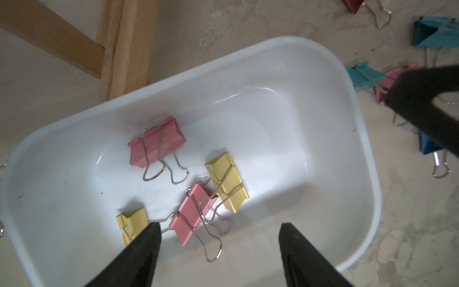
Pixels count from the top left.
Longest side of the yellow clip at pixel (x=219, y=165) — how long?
approximately 51 millimetres
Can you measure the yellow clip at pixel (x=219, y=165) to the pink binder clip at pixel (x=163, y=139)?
approximately 57 millimetres
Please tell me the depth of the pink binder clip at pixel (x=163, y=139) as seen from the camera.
approximately 148 millimetres
